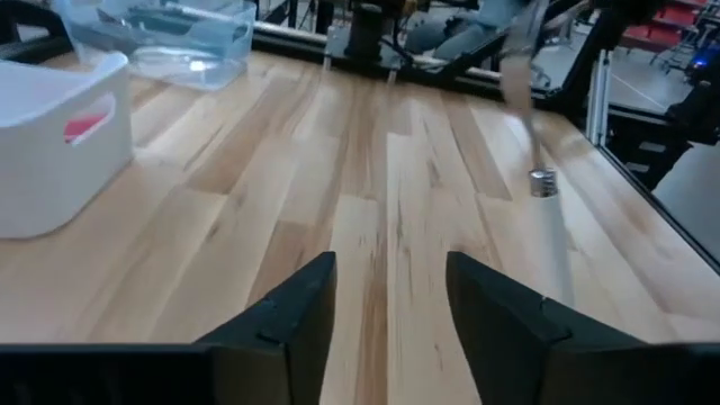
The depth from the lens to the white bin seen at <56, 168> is 222 millimeters.
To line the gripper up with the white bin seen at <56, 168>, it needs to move 199 millimeters left.
